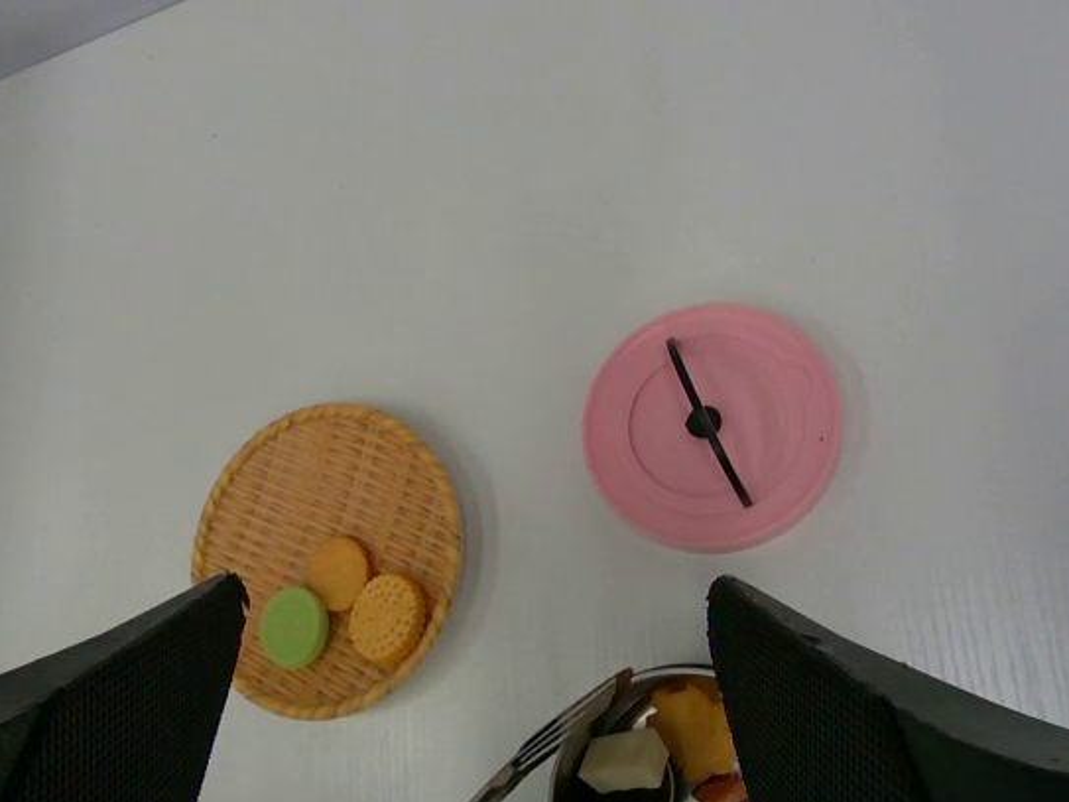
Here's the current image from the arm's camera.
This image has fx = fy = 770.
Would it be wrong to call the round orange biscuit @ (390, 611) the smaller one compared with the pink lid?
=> No.
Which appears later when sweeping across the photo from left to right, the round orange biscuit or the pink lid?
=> The pink lid.
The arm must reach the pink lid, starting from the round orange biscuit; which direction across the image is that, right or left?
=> Right.
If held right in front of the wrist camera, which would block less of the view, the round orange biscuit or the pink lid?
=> The round orange biscuit.
